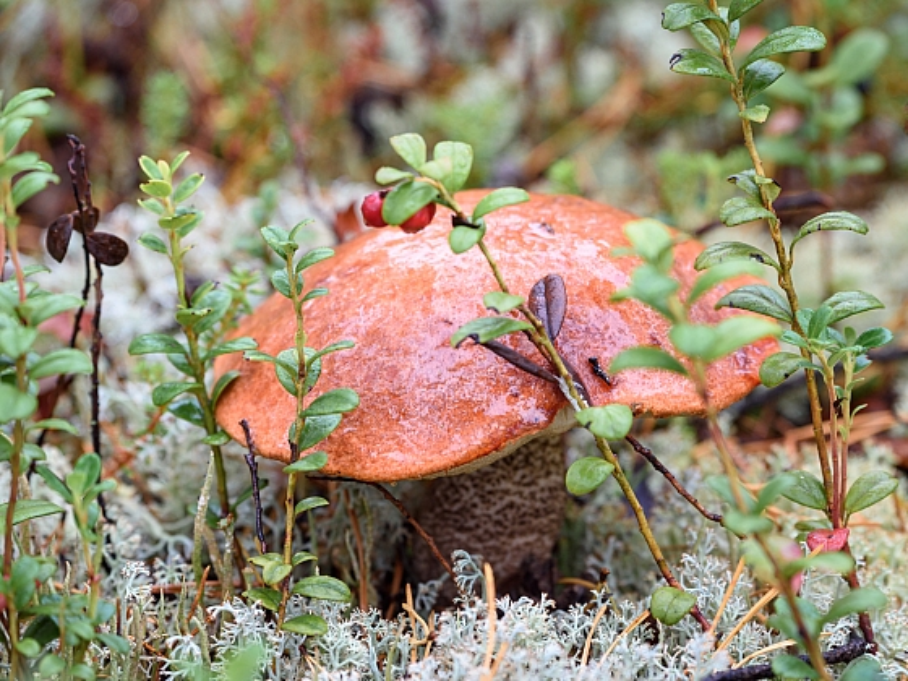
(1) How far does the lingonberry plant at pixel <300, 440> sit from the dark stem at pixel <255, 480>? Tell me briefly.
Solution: roughly 0.9 inches
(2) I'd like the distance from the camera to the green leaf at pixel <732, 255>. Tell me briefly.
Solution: That's 11.6 inches.
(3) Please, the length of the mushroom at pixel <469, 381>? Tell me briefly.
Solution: Estimated 5.1 inches.
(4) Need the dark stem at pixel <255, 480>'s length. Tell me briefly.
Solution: close to 1.2 inches
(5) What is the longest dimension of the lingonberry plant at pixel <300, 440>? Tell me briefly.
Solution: Approximately 3.6 inches.
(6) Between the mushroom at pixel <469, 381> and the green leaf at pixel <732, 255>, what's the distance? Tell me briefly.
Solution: Around 2.7 inches.
